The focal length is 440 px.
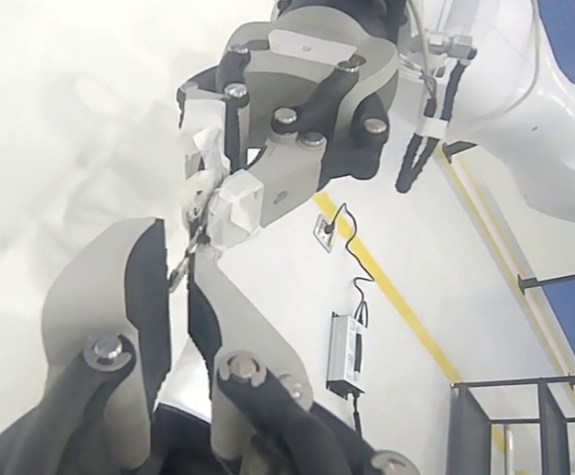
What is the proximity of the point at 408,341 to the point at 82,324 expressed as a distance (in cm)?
226.6

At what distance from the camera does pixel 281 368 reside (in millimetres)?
94

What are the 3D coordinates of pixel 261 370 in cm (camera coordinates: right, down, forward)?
(-0.5, 2.7, 8.9)

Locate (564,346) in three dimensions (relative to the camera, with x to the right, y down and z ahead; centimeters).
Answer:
(263.2, 104.8, 468.5)

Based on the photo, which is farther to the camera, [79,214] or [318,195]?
[318,195]

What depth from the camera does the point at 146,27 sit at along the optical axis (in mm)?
370

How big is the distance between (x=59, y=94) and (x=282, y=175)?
20.6 centimetres

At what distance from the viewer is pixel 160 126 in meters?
0.353

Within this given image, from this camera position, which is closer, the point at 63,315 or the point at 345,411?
the point at 63,315

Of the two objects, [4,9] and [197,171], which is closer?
[197,171]

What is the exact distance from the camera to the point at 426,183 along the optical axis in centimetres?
311.1

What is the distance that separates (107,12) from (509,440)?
3383mm

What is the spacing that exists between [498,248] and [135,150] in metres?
4.228

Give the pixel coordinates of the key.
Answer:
(182, 265)

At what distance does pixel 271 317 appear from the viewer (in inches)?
56.98

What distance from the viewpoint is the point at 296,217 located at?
1.738 m

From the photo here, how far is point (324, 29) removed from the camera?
0.207 meters

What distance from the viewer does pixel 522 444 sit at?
3.169 metres
